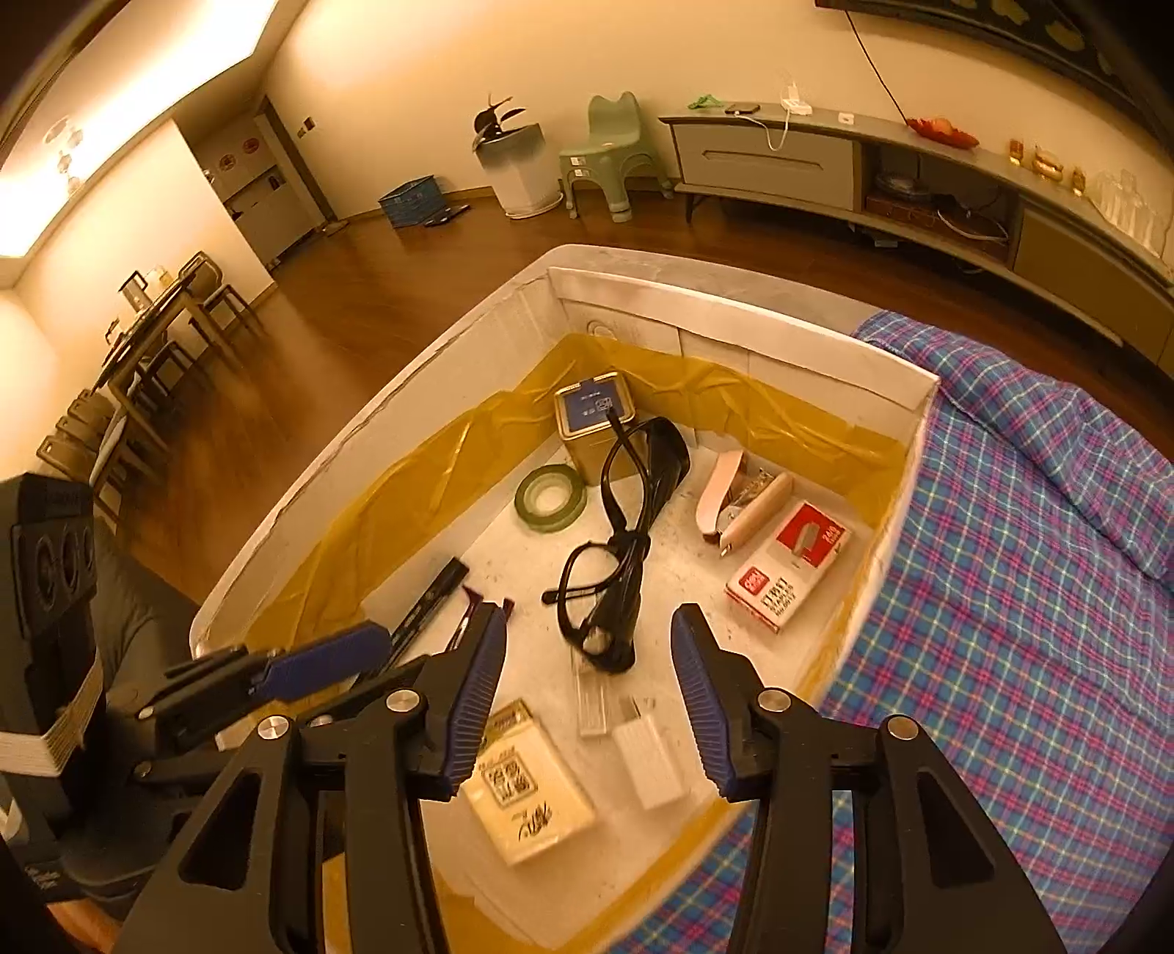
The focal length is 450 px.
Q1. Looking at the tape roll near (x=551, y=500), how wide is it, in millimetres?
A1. 48mm, roughly.

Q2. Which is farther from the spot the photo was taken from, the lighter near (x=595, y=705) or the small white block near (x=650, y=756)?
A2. The lighter is further away.

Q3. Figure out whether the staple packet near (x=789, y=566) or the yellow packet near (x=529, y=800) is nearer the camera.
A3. The yellow packet is nearer the lens.

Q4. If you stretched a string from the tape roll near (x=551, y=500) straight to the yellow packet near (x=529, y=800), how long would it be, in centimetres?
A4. I'd say 18.4cm.

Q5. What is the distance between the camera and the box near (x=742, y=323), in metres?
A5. Close to 0.181m.

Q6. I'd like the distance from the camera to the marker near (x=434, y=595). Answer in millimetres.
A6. 272mm, roughly.

